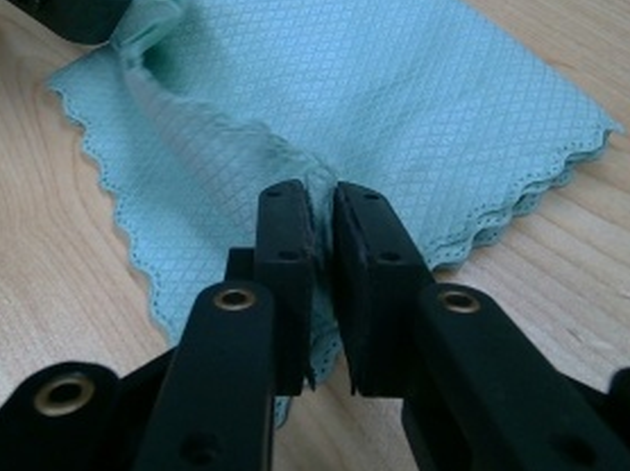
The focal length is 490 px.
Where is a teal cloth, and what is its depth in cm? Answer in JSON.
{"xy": [309, 69], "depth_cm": 13.7}
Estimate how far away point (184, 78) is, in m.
0.141
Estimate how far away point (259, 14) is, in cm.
14.8
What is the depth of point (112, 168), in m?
0.134
